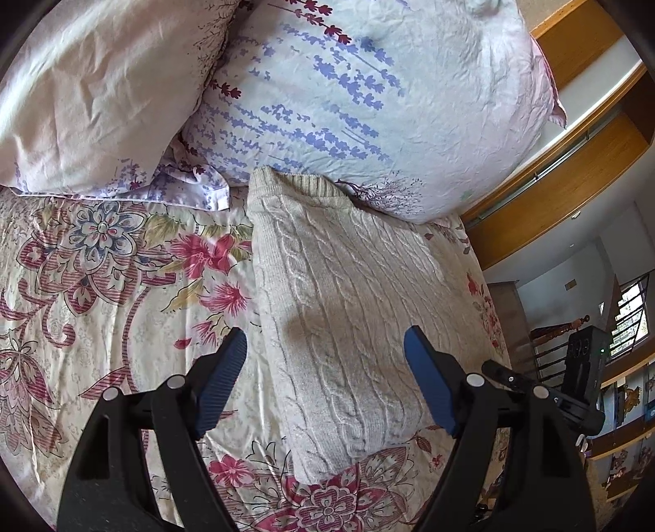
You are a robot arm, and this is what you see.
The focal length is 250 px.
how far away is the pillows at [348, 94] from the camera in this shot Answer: 0.150 m.
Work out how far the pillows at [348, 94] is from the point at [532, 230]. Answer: 1.527 m.
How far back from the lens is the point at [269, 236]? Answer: 0.184 m.
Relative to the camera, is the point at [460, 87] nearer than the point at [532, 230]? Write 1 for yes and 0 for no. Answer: 1
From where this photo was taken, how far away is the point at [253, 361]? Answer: 0.161 m.
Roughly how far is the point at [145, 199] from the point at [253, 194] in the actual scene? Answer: 0.096 m.
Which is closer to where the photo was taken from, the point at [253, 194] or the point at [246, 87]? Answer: The point at [246, 87].
